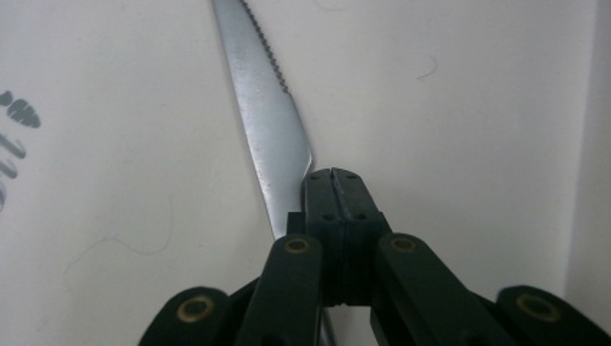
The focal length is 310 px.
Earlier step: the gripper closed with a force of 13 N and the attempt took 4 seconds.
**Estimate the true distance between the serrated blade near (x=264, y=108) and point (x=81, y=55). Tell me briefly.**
Around 3.1 inches.

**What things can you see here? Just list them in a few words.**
knife, black gripper, white surface, grey print, stray hairs

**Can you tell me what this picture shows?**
A black gripper is positioned over a metal knife with a partly serrated edge, lying on a white surface with some grey print at the left.

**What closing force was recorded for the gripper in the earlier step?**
13 N

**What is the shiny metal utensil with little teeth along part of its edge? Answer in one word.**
Knife

